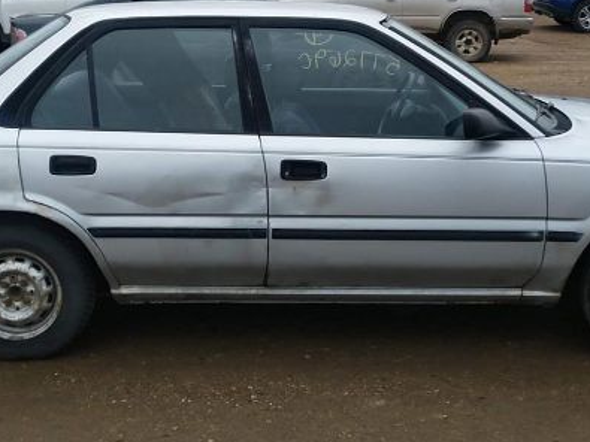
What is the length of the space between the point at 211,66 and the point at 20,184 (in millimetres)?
977

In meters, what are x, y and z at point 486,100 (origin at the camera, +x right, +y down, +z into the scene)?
(0.84, -0.53, 4.36)

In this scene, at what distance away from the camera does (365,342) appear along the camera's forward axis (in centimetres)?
479

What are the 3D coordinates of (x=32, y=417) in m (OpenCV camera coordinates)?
(-1.05, 0.78, 4.08)

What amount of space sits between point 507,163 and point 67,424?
2099mm

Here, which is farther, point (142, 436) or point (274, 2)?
point (274, 2)

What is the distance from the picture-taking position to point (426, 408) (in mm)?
4116

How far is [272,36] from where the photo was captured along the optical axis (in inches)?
177

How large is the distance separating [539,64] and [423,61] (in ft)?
40.3

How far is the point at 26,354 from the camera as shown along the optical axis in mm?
4534

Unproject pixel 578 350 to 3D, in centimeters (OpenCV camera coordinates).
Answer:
(132, 60, 468)

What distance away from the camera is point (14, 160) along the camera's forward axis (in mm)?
4290

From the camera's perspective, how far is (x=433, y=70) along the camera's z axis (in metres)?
4.41

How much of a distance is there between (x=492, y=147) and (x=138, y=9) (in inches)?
68.2

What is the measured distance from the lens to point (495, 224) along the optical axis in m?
4.28

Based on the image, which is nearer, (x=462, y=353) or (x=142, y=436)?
(x=142, y=436)

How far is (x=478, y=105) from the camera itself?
172 inches

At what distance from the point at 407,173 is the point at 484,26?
500 inches

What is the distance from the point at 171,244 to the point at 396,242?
38.2 inches

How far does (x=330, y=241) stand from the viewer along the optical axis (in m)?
4.29
